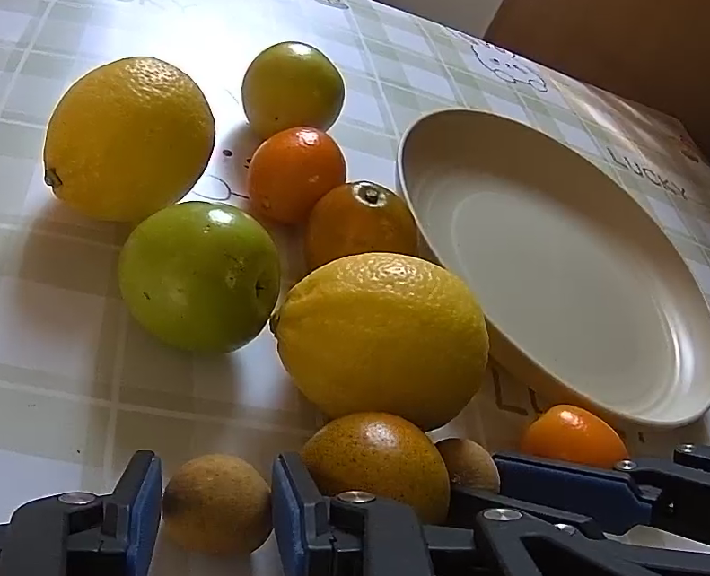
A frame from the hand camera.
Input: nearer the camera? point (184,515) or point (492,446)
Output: point (184,515)
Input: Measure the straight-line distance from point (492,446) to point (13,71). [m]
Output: roughly 0.256 metres
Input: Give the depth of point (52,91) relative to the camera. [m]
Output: roughly 0.264 metres
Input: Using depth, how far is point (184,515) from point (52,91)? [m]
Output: roughly 0.207 metres
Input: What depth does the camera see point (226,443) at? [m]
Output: roughly 0.191 metres
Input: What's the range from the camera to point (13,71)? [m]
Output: roughly 0.264 metres
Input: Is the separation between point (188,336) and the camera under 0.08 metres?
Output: no
